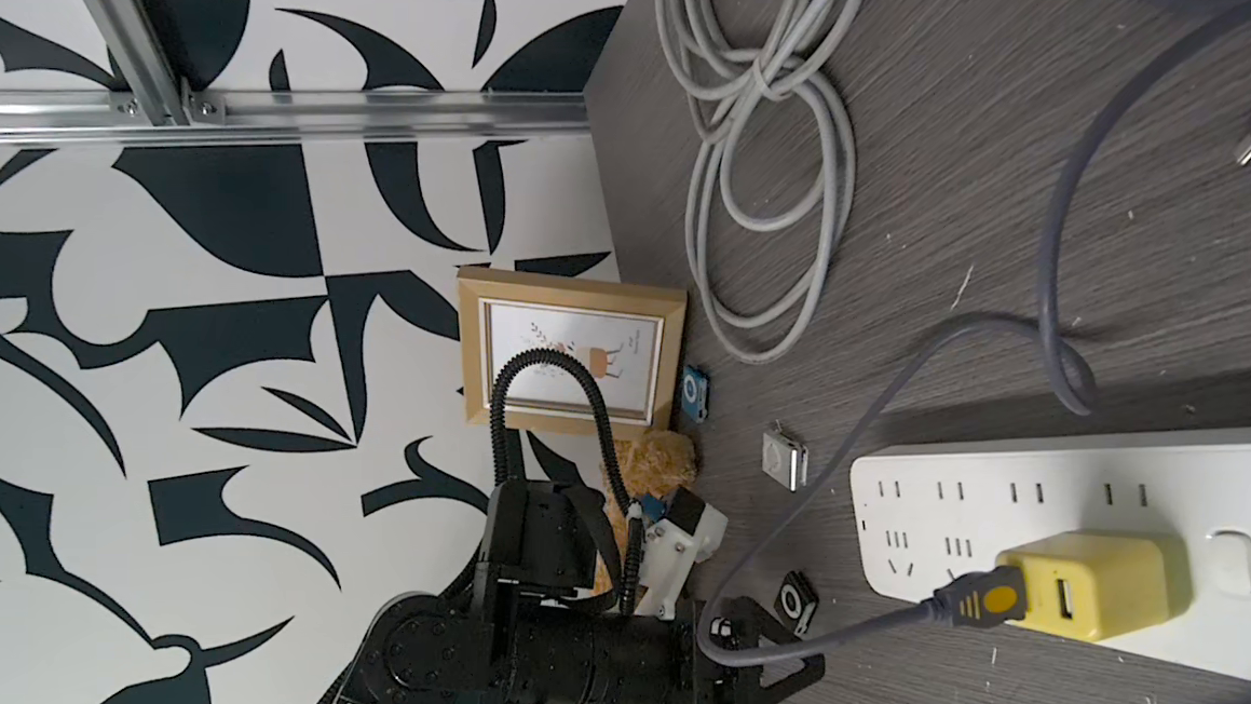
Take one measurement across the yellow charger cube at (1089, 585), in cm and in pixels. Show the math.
Physical size: about 4.9 cm
Opposite edges: (1028, 597), (1177, 569)
Size in the image = sqrt((1177 - 1028)^2 + (597 - 569)^2) = 152 px
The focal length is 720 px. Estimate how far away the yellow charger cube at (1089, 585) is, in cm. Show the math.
Depth = focal length * physical size / size in the image = 720 * 4.9 / 152 = 23.2 cm
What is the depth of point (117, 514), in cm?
63.8
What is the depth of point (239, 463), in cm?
67.6
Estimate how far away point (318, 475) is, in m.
0.70
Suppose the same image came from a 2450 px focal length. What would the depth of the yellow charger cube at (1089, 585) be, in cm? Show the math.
Depth = focal length * physical size / size in the image = 2450 * 4.9 / 152 = 79.0 cm
